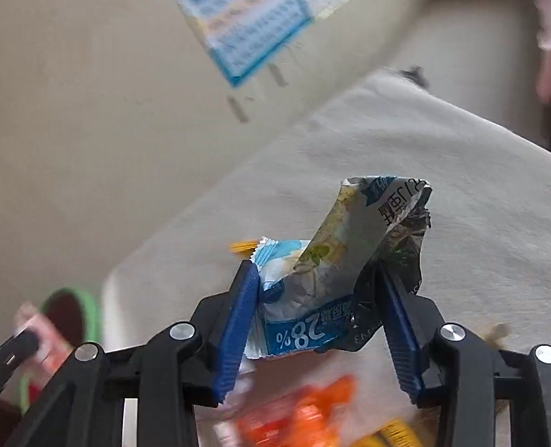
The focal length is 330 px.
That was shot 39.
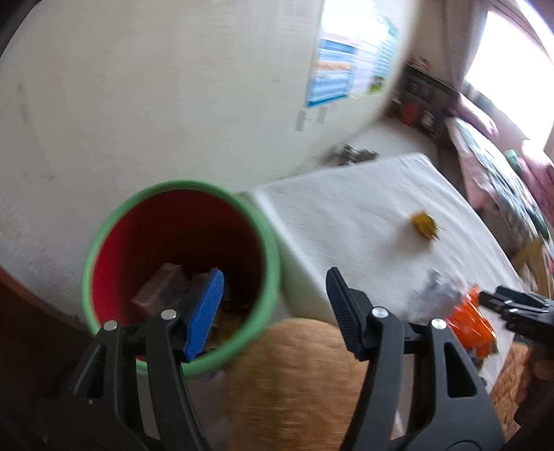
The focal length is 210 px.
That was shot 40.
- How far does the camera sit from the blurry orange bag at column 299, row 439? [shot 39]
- Around 18.9cm
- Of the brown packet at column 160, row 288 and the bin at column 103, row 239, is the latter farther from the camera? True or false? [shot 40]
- False
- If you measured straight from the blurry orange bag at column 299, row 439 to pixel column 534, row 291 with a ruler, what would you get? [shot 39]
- Around 21.2cm
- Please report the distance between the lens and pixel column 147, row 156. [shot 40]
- Around 36.4cm
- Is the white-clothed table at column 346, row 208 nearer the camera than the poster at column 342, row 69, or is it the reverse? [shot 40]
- The white-clothed table
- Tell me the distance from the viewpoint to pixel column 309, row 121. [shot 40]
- Around 80.5cm
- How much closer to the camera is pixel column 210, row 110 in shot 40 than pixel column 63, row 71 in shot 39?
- 7.5cm
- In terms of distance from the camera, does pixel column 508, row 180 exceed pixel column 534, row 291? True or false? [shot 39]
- True
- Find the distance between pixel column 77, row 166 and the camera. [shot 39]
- Around 58.3cm
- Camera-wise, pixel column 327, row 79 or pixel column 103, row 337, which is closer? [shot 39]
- Pixel column 103, row 337
